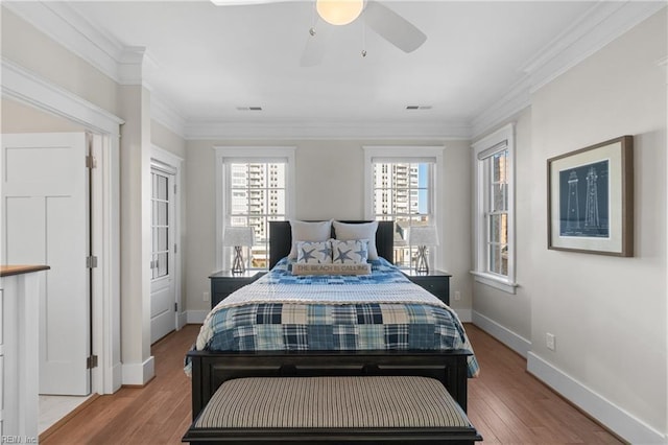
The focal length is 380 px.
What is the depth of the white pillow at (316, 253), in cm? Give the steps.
Edge pixels: (296, 253), (332, 252)
Physical size: about 38.0 cm
Size in the image = sqrt((332 - 296)^2 + (253 - 252)^2) = 36 px
Distance from the camera = focal length * physical size / size in the image = 380 * 38.0 / 36 = 401.1 cm
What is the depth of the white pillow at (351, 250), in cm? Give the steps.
Edge pixels: (332, 252), (367, 252)
Physical size: about 38.6 cm
Size in the image = 367 - 332 = 35 px
Distance from the camera = focal length * physical size / size in the image = 380 * 38.6 / 35 = 419.1 cm
